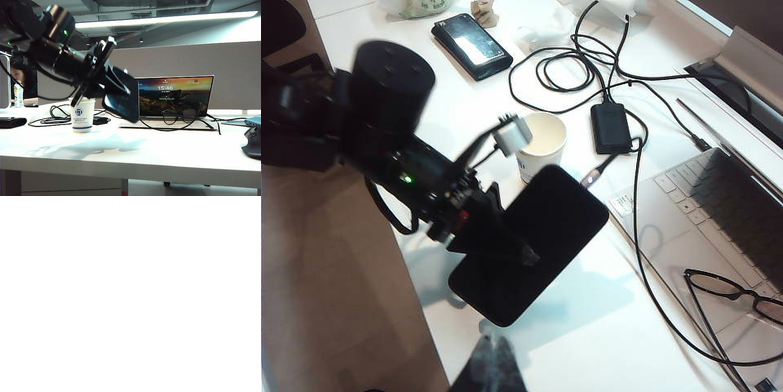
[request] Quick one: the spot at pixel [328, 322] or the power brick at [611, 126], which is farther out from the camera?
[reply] The spot at pixel [328, 322].
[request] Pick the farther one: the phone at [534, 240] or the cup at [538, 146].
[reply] The cup.
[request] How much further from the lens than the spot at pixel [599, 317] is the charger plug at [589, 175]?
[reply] 0.078 m.
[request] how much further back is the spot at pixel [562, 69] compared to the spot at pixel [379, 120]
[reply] 0.395 m.
